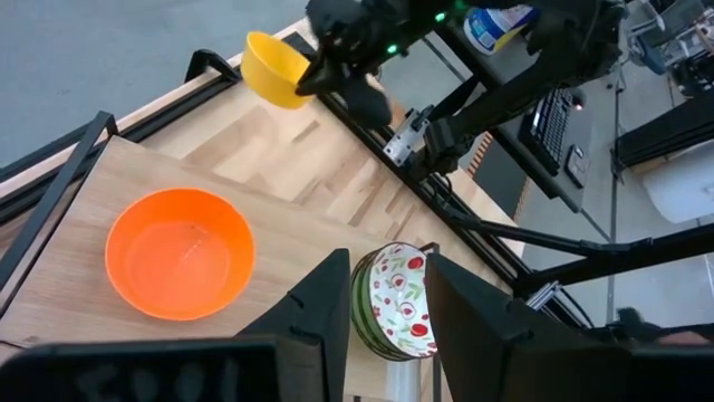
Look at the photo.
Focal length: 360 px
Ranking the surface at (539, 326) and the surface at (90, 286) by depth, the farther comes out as the surface at (90, 286).
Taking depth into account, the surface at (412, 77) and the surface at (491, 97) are 2.00 m apart.
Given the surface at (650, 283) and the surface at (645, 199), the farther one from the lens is the surface at (645, 199).
